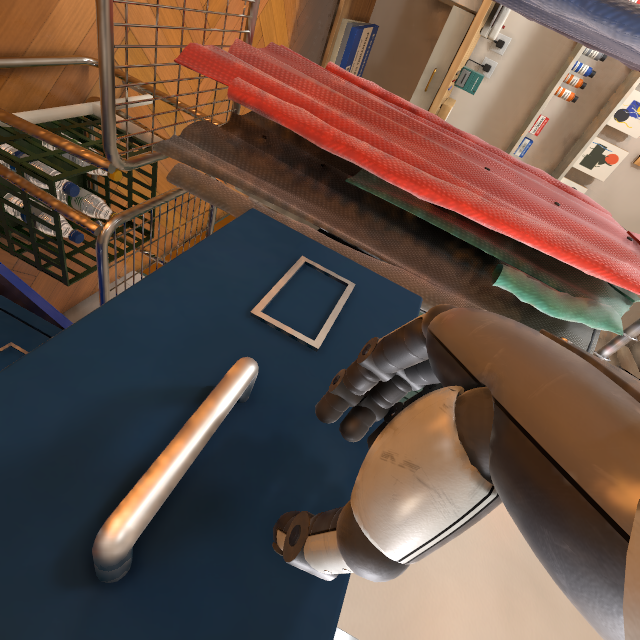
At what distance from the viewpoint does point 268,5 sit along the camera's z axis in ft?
5.39

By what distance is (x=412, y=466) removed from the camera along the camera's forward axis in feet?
0.24

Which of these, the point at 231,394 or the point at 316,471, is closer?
the point at 231,394

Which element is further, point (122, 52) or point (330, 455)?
point (122, 52)

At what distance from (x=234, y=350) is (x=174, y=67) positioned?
149.2 cm

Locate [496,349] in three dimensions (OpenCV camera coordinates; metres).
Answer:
(0.037, 0.006, 0.079)

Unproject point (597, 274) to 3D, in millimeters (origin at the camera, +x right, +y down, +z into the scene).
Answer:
(419, -69, 566)

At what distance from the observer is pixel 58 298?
4.464ft

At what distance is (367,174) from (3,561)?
27.14 inches

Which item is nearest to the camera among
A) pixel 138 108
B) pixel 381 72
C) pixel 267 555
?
pixel 267 555

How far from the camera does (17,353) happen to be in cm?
59.3

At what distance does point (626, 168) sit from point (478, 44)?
114.4 cm

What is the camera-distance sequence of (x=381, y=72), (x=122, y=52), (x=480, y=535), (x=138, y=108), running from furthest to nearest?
(x=381, y=72) → (x=480, y=535) → (x=138, y=108) → (x=122, y=52)

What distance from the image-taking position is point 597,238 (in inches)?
25.31

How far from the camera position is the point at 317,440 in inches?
8.01

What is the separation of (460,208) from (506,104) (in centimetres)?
225.1

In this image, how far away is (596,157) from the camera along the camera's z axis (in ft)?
7.21

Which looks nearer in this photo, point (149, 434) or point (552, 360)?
point (552, 360)

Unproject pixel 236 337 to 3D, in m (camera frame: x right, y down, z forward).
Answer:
(-0.052, 0.011, 0.236)

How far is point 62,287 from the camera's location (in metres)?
1.35

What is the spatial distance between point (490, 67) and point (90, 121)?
2.19 meters

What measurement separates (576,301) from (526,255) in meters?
0.13

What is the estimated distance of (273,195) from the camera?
0.69 metres
